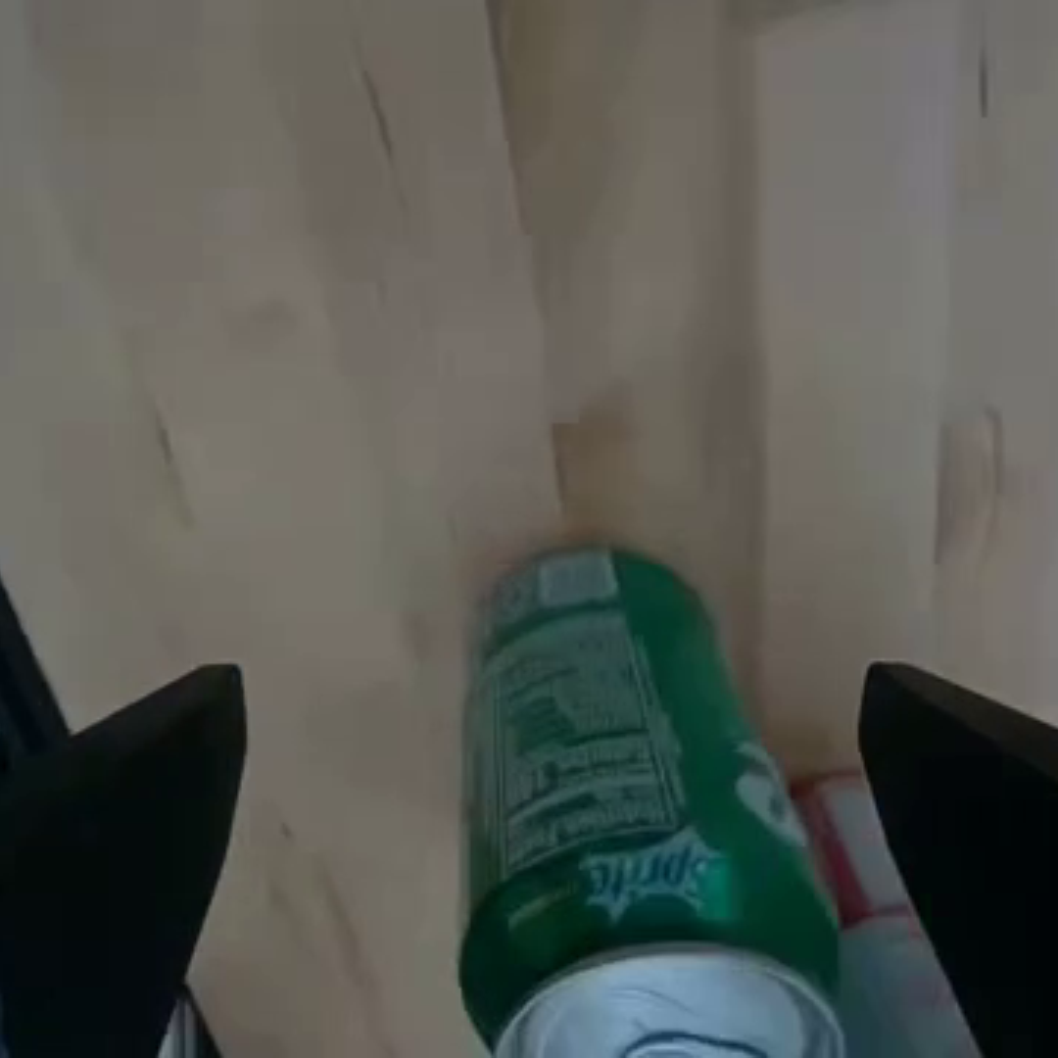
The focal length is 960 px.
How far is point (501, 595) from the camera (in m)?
0.24
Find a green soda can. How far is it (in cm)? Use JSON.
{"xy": [650, 915], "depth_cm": 14.2}
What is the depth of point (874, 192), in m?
0.20
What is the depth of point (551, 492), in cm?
23.9
